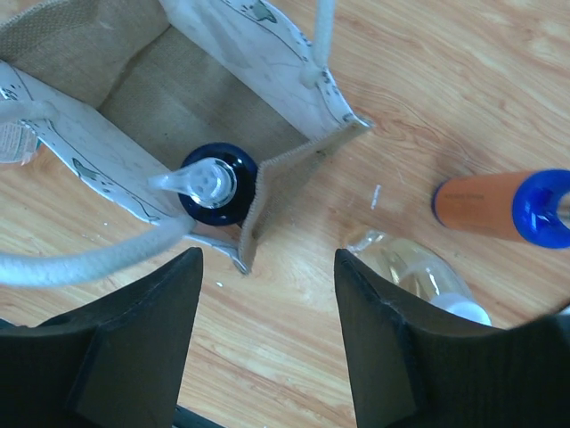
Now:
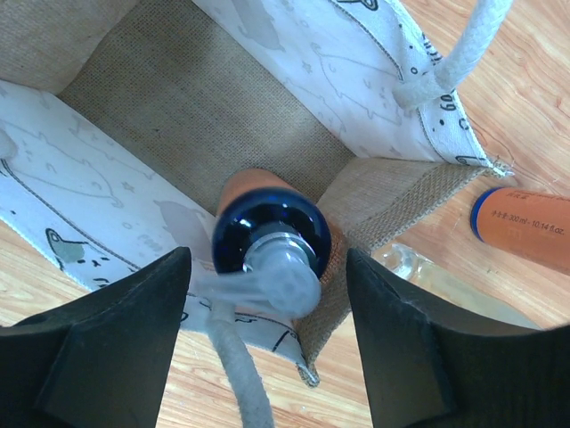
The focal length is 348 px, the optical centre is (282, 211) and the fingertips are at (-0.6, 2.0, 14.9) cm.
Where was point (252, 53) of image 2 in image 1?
[236, 75]
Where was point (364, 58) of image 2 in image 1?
[288, 60]
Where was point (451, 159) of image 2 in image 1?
[341, 120]
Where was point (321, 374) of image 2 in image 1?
[303, 347]
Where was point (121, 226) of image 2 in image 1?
[126, 176]
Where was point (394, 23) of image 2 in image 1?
[286, 28]
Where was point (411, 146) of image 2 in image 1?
[326, 121]
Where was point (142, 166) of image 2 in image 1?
[153, 159]
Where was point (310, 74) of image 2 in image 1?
[270, 82]
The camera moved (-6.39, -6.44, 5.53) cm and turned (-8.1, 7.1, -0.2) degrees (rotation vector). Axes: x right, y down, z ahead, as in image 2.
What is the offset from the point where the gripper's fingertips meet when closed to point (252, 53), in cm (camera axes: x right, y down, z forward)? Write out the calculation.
Match in image 1: (236, 75)
Lens distortion: small
Corrected for the turn = (236, 75) rotated by (8.1, -7.1, 0.2) degrees = (187, 10)
Shift in x = 187 - 252 = -65 px
Pixels from centre = 187 - 282 = -95 px
Depth = (focal length * move right - pixels from centre * move ahead) / shift = (348 * (-6.39) - (-95) * 5.53) / (-65) = (-2223.72 - (-525.35)) / (-65) = -1698.37 / (-65) = 26.1 cm
Right of the camera = (x - centre x) * depth / focal length = (252 - 282) * 26.1 / 348 = -2.2 cm
Down from the camera = (y - centre y) * depth / focal length = (53 - 211) * 26.1 / 348 = -11.8 cm
Offset = (right, down, depth) - fingertips = (-2.2, -11.8, 26.1) - (-0.6, 2.0, 14.9) = (-1.6, -13.8, 11.2) cm
Is that point where the fingertips would close? no
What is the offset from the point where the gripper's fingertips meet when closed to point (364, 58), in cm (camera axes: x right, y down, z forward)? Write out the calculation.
Match in image 1: (288, 60)
Lens distortion: small
Corrected for the turn = (288, 60) rotated by (8.1, -7.1, 0.2) degrees = (244, -4)
Shift in x = 244 - 364 = -120 px
Pixels from centre = 244 - 282 = -38 px
Depth = (focal length * move right - pixels from centre * move ahead) / shift = (348 * (-6.39) - (-38) * 5.53) / (-120) = (-2223.72 - (-210.14)) / (-120) = -2013.58 / (-120) = 16.8 cm
Right of the camera = (x - centre x) * depth / focal length = (364 - 282) * 16.8 / 348 = 4.0 cm
Down from the camera = (y - centre y) * depth / focal length = (58 - 211) * 16.8 / 348 = -7.4 cm
Offset = (right, down, depth) - fingertips = (4.0, -7.4, 16.8) - (-0.6, 2.0, 14.9) = (4.6, -9.4, 1.9) cm
Is that point where the fingertips would close? no
